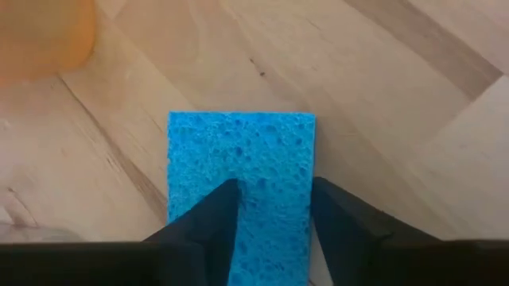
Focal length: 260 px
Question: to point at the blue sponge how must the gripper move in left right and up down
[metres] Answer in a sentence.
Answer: That's 0.010m to the left and 0.018m up.

